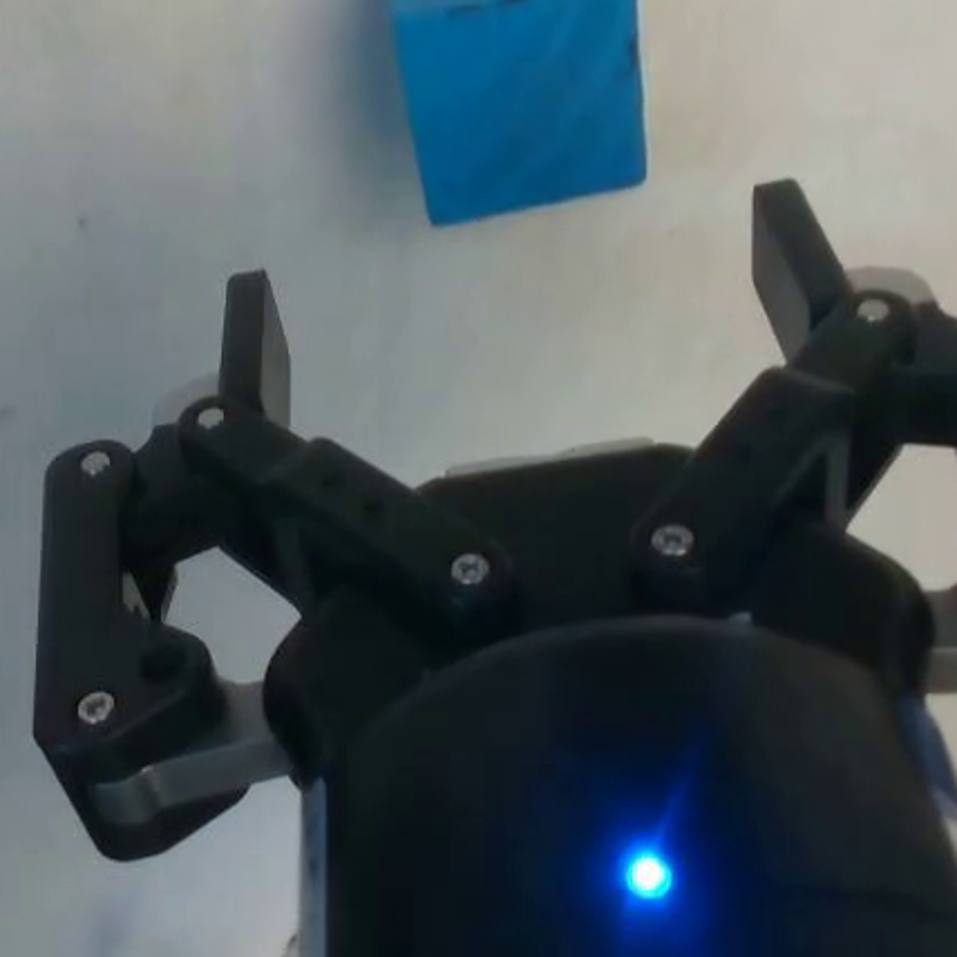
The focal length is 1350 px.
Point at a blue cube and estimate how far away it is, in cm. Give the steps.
Location: (515, 57)
Edge pixels: (401, 81), (638, 34)
Span in the image = sqrt((638 - 401)^2 + (81 - 34)^2) = 242 px
Real span: about 4.9 cm
Distance = focal length * real span / span in the image = 1350 * 4.9 / 242 = 27.3 cm
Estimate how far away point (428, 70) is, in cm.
28.2
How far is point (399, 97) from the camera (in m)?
0.336
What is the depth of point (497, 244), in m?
0.363
